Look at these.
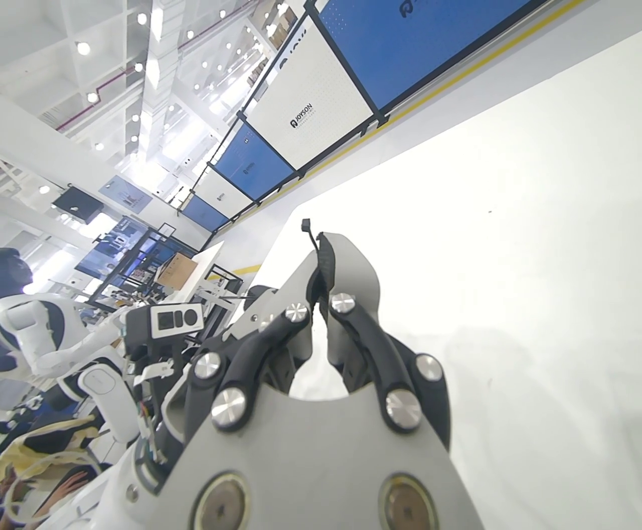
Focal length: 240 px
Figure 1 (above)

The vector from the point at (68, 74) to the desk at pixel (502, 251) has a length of 6.09 m.
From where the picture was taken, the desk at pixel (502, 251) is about 0.23 m away.
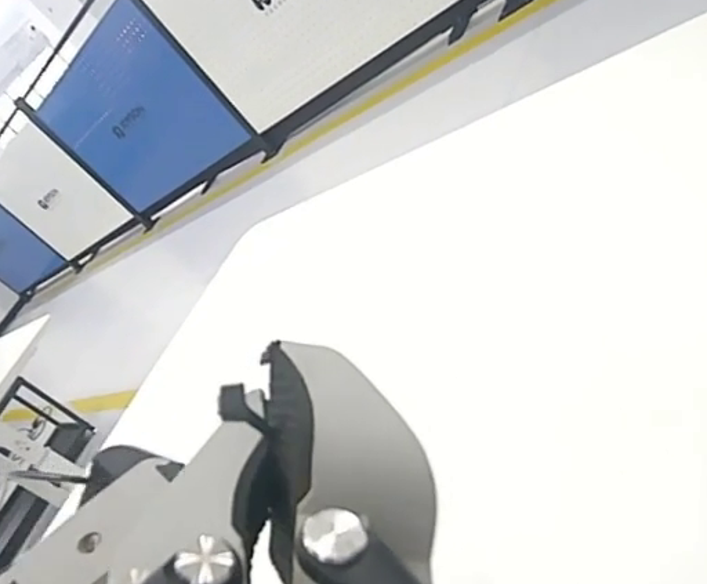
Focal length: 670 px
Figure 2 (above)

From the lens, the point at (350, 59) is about 2.63 m away.
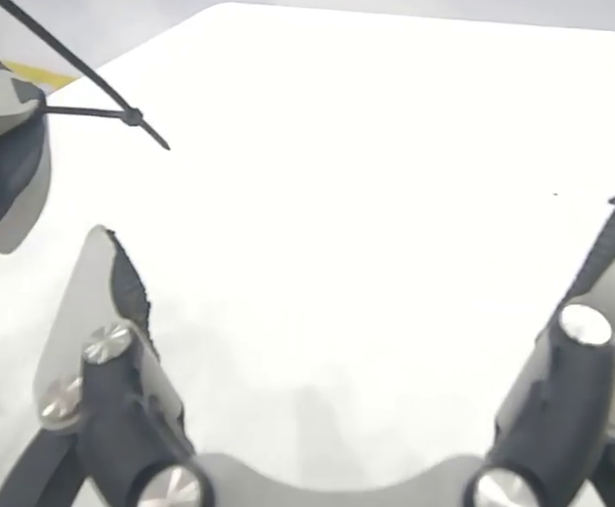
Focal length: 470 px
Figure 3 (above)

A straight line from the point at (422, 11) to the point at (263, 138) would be 1.68 m long.
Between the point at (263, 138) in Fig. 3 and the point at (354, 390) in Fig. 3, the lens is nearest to the point at (354, 390) in Fig. 3.
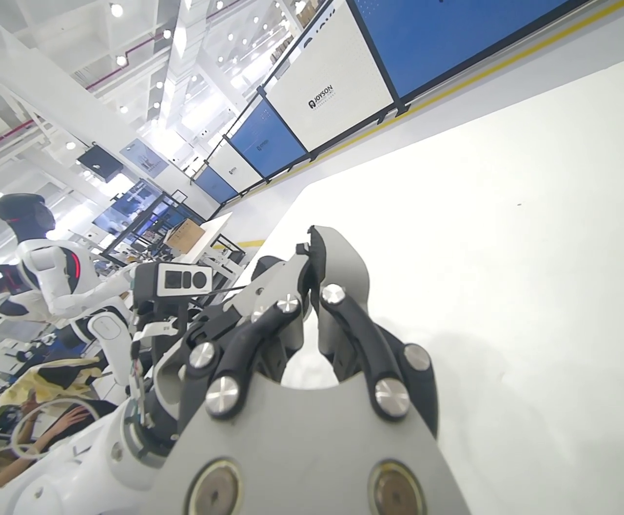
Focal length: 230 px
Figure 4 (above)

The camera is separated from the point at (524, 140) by 0.28 m.
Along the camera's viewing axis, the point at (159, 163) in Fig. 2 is 3.26 m out.
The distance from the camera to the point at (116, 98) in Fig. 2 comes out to 3.08 m.
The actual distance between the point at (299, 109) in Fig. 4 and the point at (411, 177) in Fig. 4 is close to 2.52 m.
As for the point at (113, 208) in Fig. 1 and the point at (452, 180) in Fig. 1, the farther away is the point at (113, 208) in Fig. 1.
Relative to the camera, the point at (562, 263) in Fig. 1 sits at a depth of 0.19 m.
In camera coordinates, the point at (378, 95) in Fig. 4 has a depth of 2.06 m.
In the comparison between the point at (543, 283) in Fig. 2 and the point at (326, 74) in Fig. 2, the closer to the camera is the point at (543, 283) in Fig. 2.
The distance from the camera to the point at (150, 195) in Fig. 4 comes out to 4.09 m.
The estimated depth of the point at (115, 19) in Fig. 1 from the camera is 3.39 m.
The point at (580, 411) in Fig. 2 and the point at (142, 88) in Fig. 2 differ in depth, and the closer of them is the point at (580, 411) in Fig. 2.
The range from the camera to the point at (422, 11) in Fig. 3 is 1.68 m.
